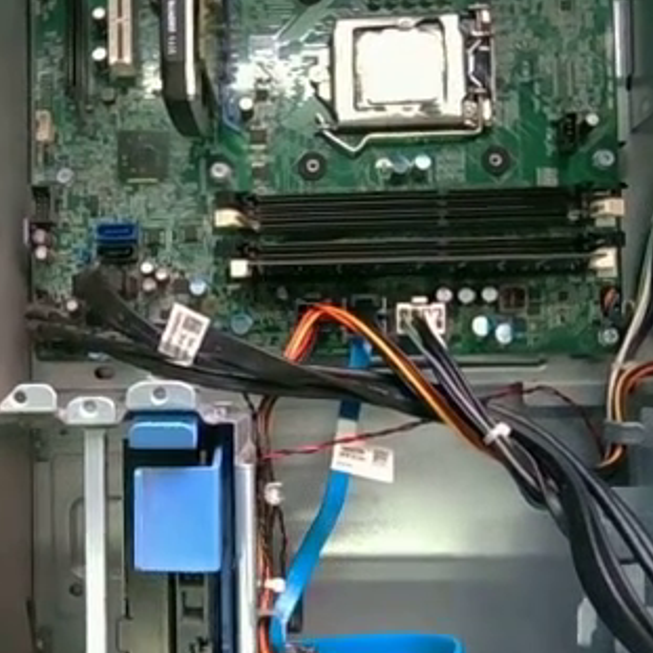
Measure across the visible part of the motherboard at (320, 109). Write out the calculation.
True span ≈ 24.2 cm
Opposite edges: (32, 109), (616, 109)
Span in pixels = 616 - 32 = 584 px
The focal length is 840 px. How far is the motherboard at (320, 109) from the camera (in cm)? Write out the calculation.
Depth = focal length · true span / span in pixels = 840 · 24.2 / 584 = 34.8 cm
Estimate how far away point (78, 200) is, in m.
0.353
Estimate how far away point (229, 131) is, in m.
0.348
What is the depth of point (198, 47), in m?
0.281
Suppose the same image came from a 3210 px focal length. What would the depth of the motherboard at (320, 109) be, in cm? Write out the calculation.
Depth = focal length · true span / span in pixels = 3210 · 24.2 / 584 = 133.0 cm
